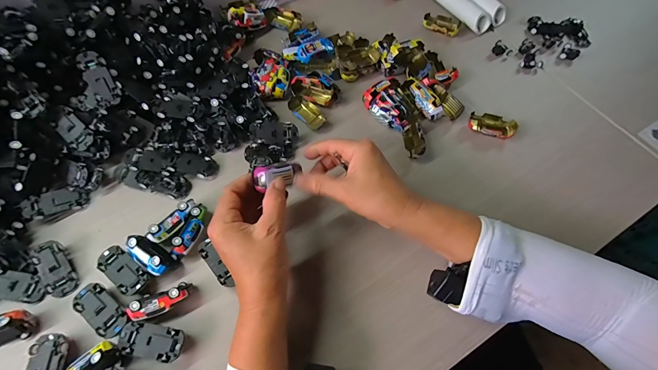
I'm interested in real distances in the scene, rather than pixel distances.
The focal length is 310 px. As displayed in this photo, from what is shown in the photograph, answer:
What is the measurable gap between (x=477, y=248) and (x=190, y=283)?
0.986 ft

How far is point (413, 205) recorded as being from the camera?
29.6cm

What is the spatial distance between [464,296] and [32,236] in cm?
48.5

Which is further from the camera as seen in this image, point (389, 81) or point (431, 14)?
point (431, 14)

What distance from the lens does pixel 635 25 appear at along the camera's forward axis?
624 mm

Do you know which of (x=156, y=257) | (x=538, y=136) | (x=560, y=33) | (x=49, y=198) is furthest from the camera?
(x=560, y=33)

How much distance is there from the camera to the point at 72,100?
1.308ft

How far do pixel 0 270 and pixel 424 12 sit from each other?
0.68m

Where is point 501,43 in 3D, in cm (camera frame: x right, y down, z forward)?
(27.2, -22.3, 49.5)

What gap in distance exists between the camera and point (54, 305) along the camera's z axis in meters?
0.33

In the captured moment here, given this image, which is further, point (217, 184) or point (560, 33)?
point (560, 33)

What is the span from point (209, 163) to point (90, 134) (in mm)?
143

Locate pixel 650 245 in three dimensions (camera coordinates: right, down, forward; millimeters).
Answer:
(778, 147, 760)

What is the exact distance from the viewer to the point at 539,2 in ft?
2.17

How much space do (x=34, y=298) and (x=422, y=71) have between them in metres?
0.54

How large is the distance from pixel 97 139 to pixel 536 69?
0.62m

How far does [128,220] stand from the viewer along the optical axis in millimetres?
379

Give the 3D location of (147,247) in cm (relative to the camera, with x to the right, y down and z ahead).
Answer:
(-19.7, 6.7, 34.0)

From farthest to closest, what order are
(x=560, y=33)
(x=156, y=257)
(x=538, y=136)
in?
(x=560, y=33), (x=538, y=136), (x=156, y=257)

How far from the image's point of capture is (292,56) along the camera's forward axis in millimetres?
485

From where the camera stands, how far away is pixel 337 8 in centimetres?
56.0

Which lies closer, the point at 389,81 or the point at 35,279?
the point at 35,279

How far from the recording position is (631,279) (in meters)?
0.29
